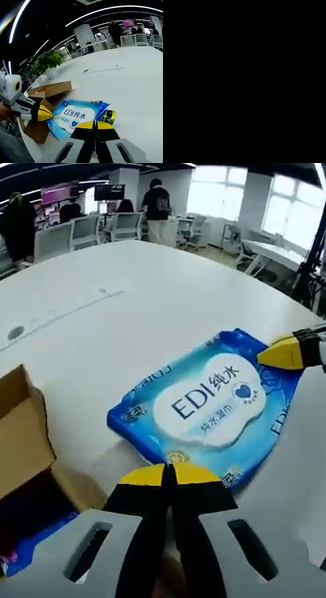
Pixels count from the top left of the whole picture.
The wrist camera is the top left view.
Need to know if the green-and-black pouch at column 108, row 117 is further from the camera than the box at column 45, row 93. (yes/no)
no
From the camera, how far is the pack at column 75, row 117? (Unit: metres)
0.149 m
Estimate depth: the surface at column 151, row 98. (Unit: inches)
5.1 in
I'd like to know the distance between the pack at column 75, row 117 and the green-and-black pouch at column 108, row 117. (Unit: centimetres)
8.6 cm
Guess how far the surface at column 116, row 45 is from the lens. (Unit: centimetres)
215.6 cm
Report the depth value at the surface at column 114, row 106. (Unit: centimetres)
18.5 cm
